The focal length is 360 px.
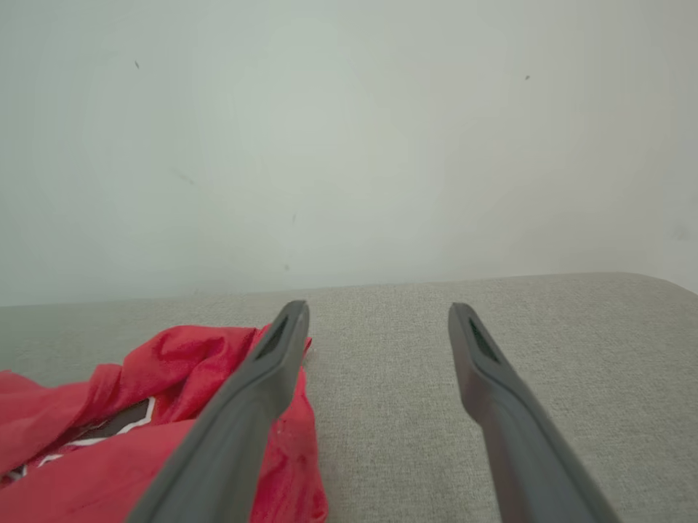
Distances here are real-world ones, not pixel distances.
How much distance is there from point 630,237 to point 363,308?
22.63 inches

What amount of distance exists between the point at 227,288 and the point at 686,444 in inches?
25.99

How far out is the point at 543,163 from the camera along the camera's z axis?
55.7 centimetres

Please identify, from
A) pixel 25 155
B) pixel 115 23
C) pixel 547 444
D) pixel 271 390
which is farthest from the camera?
pixel 25 155

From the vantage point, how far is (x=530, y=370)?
9.93 inches

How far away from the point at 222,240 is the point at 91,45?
32.7 centimetres

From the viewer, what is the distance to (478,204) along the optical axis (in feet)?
1.953

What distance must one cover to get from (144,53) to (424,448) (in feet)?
1.974

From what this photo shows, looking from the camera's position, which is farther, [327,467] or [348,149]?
[348,149]

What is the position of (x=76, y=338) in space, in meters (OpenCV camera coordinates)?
(-0.247, 0.070, 0.342)

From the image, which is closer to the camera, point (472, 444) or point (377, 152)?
point (472, 444)

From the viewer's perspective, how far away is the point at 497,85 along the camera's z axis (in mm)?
510

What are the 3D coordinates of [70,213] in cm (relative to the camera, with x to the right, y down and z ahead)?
(-46.4, -8.1, 62.9)

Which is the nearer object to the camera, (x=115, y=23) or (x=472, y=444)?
(x=472, y=444)

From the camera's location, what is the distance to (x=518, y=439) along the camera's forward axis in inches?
2.41

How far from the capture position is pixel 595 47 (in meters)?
0.479

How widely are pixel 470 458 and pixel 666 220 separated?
67.4 centimetres

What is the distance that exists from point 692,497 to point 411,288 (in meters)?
0.271

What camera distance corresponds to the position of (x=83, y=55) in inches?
20.37

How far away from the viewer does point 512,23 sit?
0.473m

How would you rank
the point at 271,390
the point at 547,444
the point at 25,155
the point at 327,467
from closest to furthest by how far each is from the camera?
1. the point at 547,444
2. the point at 271,390
3. the point at 327,467
4. the point at 25,155

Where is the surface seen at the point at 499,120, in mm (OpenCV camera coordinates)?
(231, -217, 531)

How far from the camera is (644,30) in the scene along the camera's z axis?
0.466 meters
